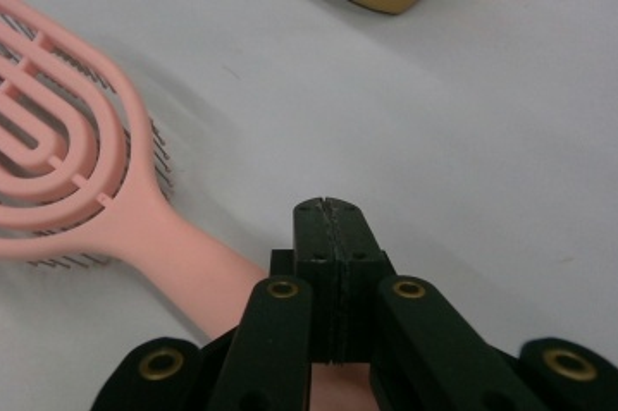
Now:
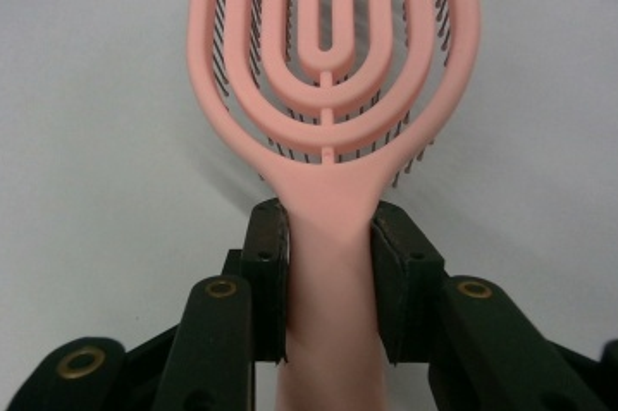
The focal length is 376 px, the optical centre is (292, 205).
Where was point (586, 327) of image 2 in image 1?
hidden
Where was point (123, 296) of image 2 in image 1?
out of view
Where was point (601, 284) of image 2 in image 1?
hidden
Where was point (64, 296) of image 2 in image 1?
out of view
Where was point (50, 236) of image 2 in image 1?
out of view
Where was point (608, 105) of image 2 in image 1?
[415, 157]
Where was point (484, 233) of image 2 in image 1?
hidden
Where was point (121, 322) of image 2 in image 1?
out of view
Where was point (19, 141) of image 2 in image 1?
out of view
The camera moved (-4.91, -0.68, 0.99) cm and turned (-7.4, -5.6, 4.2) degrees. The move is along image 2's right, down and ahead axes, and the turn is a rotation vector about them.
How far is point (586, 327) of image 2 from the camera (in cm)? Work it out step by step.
Same point in image 1: hidden, so can't triangulate
Depth by eye ≈ 10.8 cm
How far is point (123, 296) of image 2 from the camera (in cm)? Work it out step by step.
Same point in image 1: out of view, so can't triangulate
Depth by eye ≈ 12.8 cm
